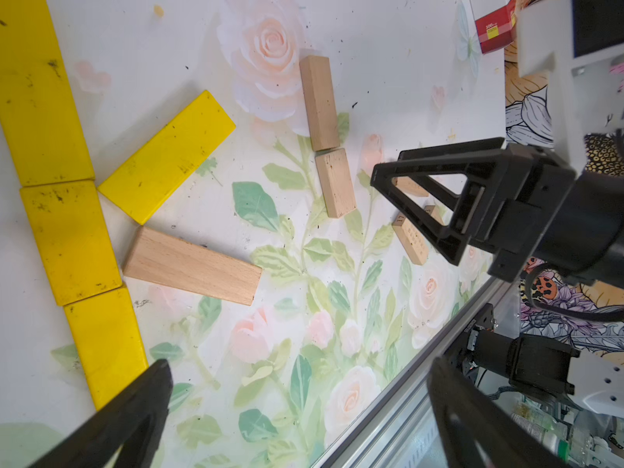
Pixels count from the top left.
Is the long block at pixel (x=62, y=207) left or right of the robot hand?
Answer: left
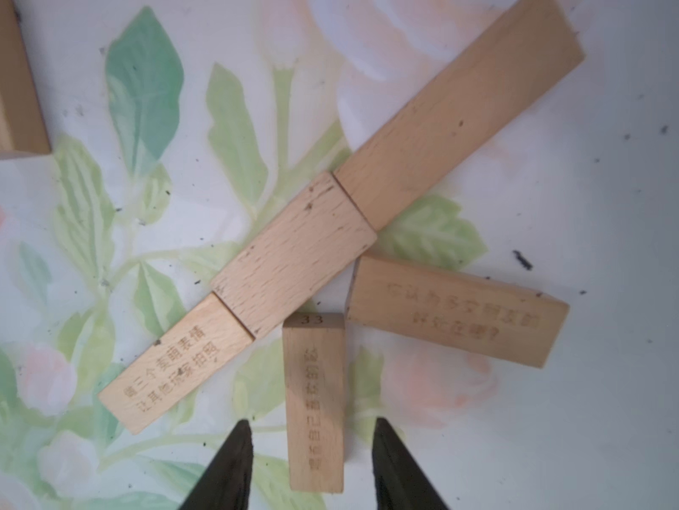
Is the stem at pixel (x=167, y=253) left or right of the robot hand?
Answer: left
